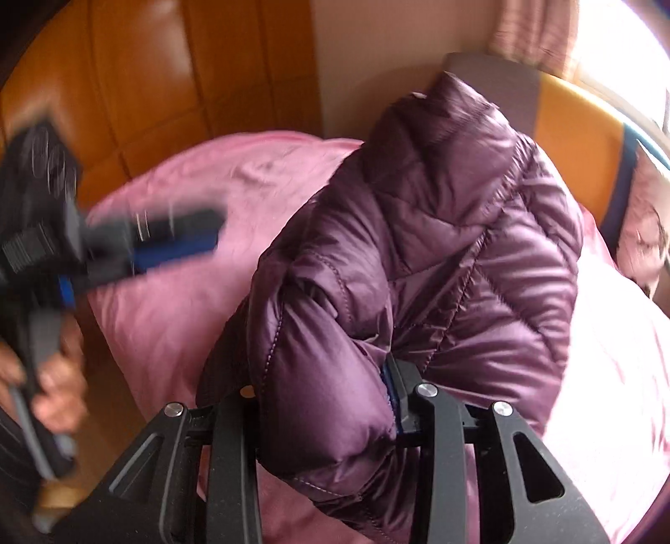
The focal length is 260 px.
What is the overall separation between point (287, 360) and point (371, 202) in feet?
0.253

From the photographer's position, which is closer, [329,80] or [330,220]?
[330,220]

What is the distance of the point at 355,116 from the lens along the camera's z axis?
51.73 inches

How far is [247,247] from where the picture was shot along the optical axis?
1.148 feet

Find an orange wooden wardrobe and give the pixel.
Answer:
[147, 84]

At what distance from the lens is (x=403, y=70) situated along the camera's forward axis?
37.94 inches

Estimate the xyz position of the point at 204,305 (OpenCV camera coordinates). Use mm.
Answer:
(-153, 31, 274)

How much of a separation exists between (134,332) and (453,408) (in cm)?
32.5

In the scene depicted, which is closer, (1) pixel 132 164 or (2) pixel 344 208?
(2) pixel 344 208

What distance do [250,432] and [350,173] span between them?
0.383 ft

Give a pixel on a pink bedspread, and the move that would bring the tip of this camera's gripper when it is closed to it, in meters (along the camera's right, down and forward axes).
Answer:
(176, 301), offset (-0.196, -0.008, 0.146)

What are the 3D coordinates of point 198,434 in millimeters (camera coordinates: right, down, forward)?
(-44, 51, 64)

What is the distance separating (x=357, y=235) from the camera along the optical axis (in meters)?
0.107

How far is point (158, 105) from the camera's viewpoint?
26.56 inches

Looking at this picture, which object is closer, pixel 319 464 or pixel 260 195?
pixel 319 464

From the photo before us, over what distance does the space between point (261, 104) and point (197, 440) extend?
1.470 meters

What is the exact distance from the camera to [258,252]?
1.112 feet

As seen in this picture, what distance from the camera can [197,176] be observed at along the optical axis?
1.781 feet

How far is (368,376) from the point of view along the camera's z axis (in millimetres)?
79

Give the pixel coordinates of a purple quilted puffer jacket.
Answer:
(440, 260)
